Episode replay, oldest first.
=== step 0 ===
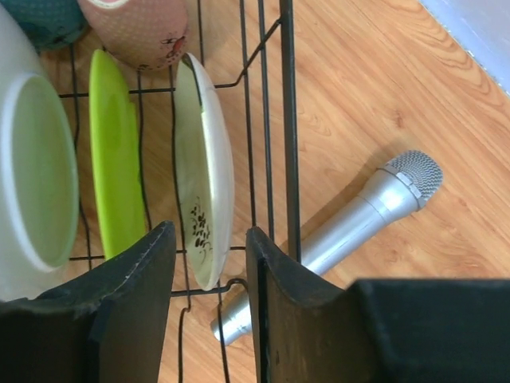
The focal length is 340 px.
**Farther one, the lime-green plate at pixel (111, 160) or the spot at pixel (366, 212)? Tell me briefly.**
Probably the spot at pixel (366, 212).

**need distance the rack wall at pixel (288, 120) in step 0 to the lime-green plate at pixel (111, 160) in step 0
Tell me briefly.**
Around 86 mm, point to point.

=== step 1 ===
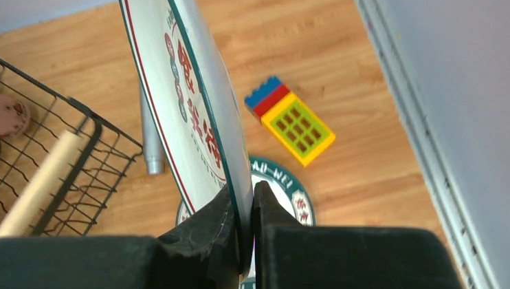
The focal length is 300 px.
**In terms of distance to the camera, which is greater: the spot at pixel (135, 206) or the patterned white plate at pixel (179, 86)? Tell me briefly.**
I'd go with the spot at pixel (135, 206).

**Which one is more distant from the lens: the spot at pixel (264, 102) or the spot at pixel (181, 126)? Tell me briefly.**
The spot at pixel (264, 102), by depth.

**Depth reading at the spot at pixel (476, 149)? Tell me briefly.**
Roughly 415 mm.

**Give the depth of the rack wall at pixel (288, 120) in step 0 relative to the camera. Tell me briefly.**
The camera is 155 mm from the rack wall at pixel (288, 120) in step 0.

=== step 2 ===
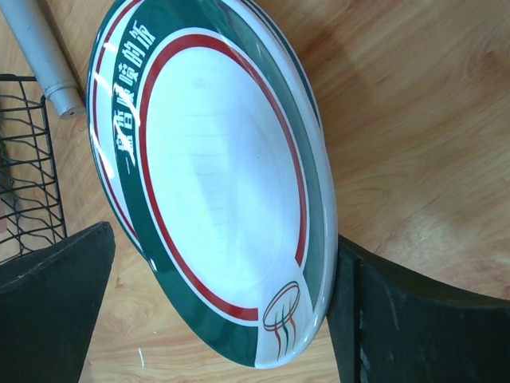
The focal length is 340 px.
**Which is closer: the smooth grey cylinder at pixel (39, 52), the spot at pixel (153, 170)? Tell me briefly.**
Closer: the spot at pixel (153, 170)

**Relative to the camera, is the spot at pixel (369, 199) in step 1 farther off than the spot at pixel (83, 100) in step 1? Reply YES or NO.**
NO

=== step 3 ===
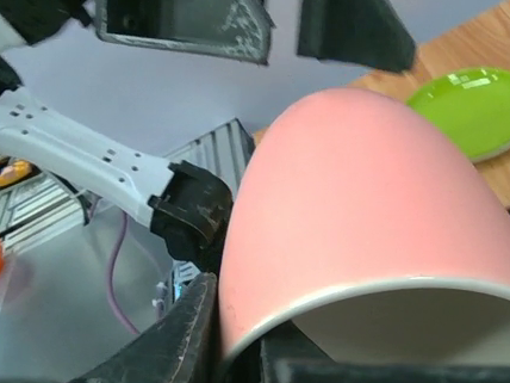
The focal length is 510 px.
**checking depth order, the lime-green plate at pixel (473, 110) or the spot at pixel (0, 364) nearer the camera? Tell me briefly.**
That's the lime-green plate at pixel (473, 110).

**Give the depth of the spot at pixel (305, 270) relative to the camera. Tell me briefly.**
It's roughly 93 mm from the lens.

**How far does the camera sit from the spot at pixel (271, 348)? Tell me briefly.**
That's 89 mm.

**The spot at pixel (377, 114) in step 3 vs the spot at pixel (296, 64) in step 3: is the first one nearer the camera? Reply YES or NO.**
YES

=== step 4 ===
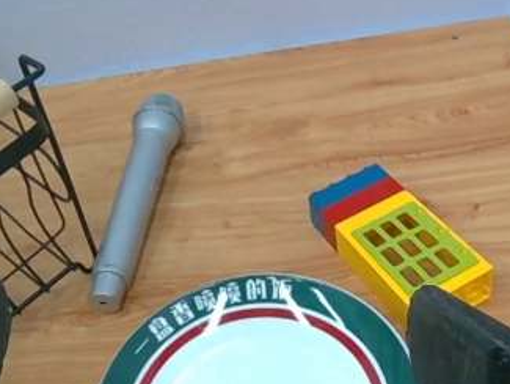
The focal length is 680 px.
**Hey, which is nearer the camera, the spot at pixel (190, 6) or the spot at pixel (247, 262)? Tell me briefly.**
The spot at pixel (247, 262) is nearer the lens.

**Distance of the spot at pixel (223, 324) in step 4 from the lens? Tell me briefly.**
It's roughly 457 mm from the lens.

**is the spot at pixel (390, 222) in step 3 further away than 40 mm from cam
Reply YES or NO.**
YES

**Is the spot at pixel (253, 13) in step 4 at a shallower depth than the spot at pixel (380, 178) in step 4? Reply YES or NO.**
NO

